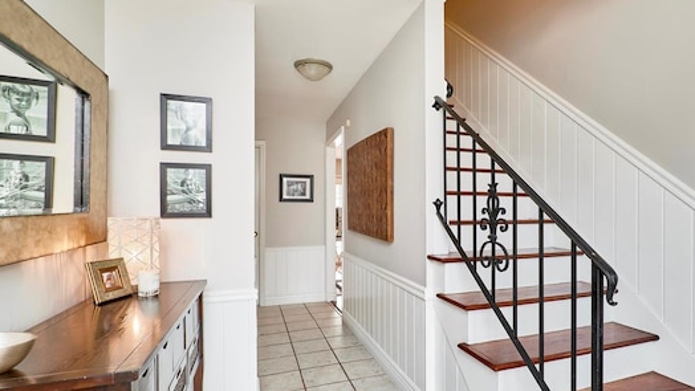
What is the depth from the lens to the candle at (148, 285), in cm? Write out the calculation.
Edge pixels: (148, 269), (148, 297)
Real span across the view ≈ 12.6 cm
Apparent span = 297 - 269 = 28 px
Focal length ≈ 370 px
Depth = focal length × real span / apparent span = 370 × 12.6 / 28 = 166.5 cm
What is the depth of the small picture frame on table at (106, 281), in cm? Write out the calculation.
Edge pixels: (104, 259), (114, 300)
Real span across the view ≈ 18.5 cm
Apparent span = √((114 - 104)² + (300 - 259)²) = 42 px
Depth = focal length × real span / apparent span = 370 × 18.5 / 42 = 163.0 cm
